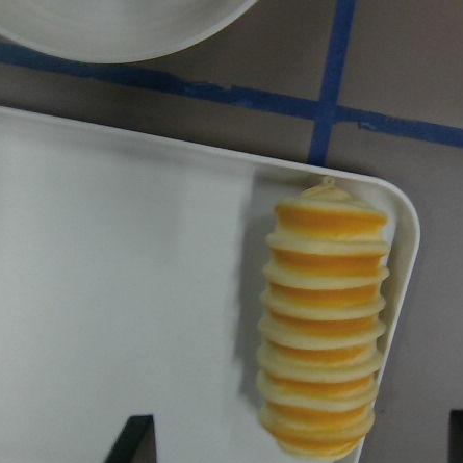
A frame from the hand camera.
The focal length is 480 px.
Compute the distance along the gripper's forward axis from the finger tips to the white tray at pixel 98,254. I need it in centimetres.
11.2 cm

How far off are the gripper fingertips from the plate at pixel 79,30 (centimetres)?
20.4 cm

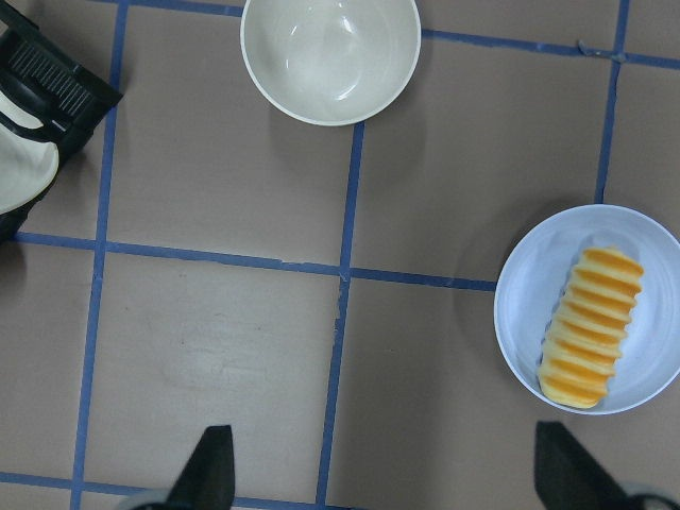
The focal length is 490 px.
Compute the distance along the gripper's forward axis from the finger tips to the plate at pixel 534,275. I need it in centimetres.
32.9 cm

